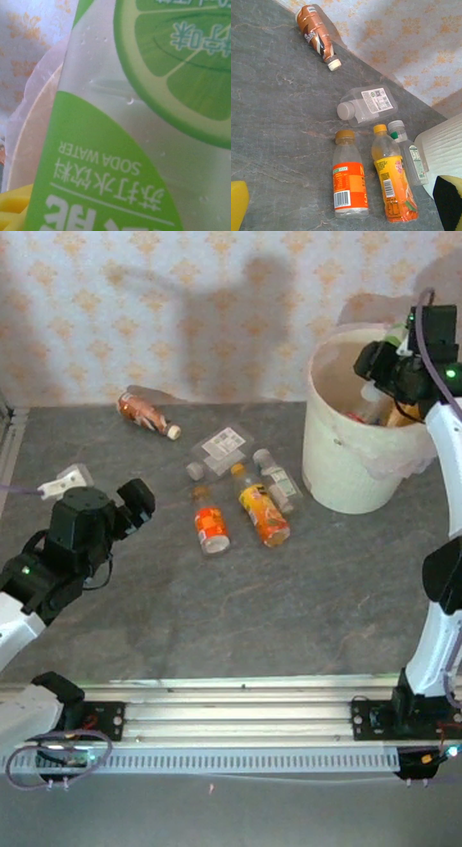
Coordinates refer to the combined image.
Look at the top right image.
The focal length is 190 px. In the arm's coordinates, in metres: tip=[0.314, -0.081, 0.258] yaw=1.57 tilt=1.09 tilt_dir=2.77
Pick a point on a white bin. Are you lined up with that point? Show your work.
White bin: at (460, 149)
Spot straight below the gripper: (246, 211)
Error right in the image ≈ 0.392 m
Error up in the image ≈ 0.124 m
Image right, in the arm's axes = (cos(yaw), sin(yaw)) = (cos(1.57), sin(1.57)) = (0.001, 1.000)
Image up, in the arm's axes = (-sin(yaw), cos(yaw)) = (-1.000, 0.001)
Move = error right · image right + error up · image up = 0.392 · (0.001, 1.000) + 0.124 · (-1.000, 0.001) = (-0.124, 0.392) m
Goal = tip + move = (0.314, -0.081) + (-0.124, 0.392) = (0.190, 0.311) m
Distance to move = √((-0.124)² + 0.392²) = 0.411 m
Lined up (within 0.02 m)? 0.411 ≥ 0.02, so no
